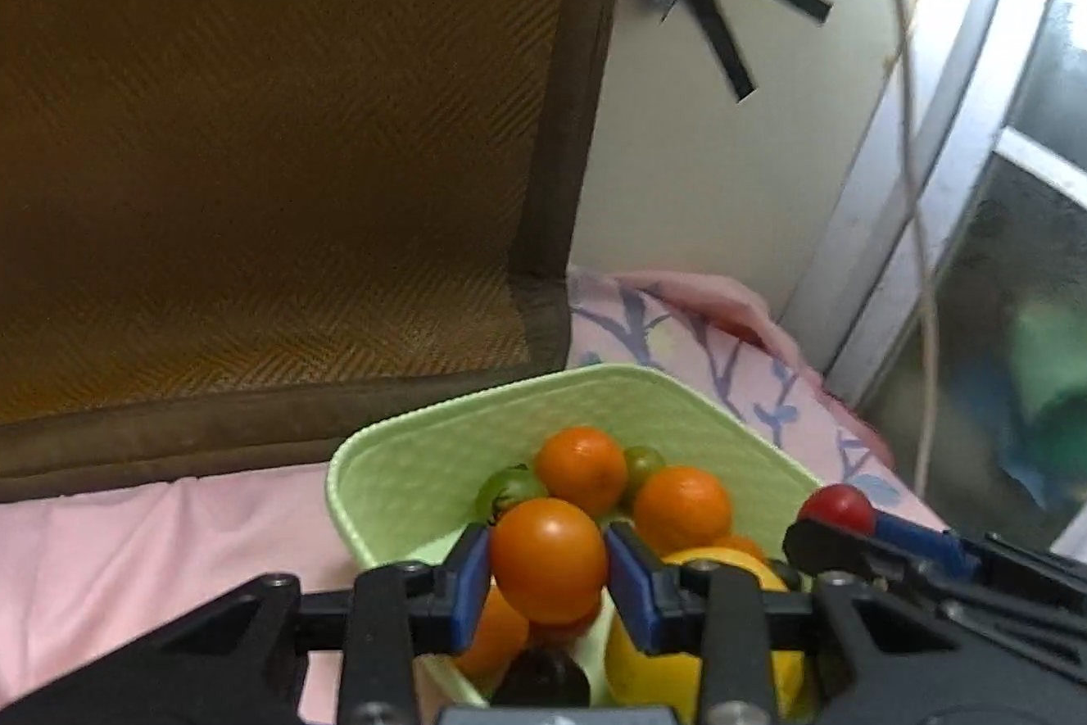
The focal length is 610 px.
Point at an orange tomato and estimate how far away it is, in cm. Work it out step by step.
Location: (548, 557)
Endpoints: (548, 498), (548, 627)
Size in the image = 627 − 498 = 129 px
Physical size ≈ 3.2 cm
Depth = focal length × physical size ÷ size in the image = 610 × 3.2 ÷ 129 = 15.1 cm
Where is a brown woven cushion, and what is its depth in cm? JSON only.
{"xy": [214, 119], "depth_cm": 20.5}
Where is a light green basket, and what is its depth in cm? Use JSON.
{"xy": [410, 463], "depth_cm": 20.9}
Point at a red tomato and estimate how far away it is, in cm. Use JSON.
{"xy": [835, 507], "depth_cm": 18.7}
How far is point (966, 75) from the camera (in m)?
0.37
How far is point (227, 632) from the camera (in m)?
0.08
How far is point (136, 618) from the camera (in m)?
0.16
